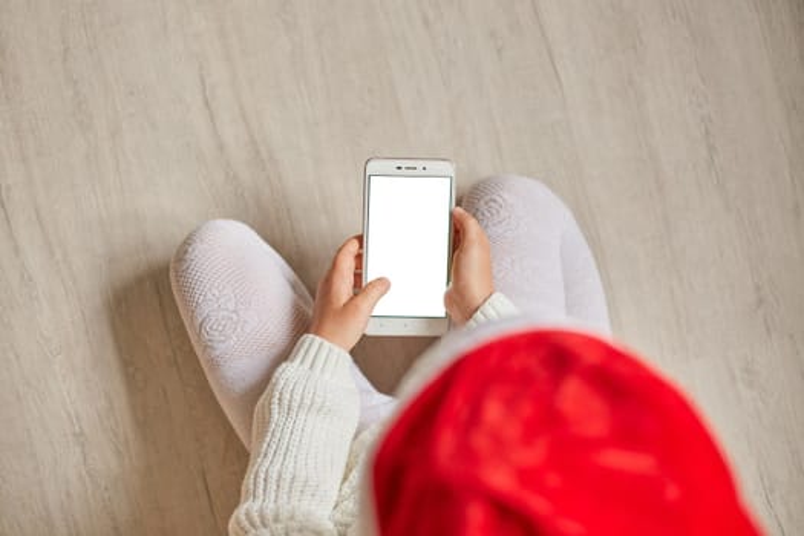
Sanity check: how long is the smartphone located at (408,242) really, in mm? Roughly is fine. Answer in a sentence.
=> A ruler laid along the smartphone located at (408,242) would read about 146mm.
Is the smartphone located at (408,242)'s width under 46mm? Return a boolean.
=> False
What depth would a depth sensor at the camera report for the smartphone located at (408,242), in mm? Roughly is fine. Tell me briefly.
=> The smartphone located at (408,242) is at a depth of 1001mm.
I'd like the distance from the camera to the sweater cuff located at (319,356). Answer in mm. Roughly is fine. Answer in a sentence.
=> The distance from the camera to the sweater cuff located at (319,356) is 935mm.
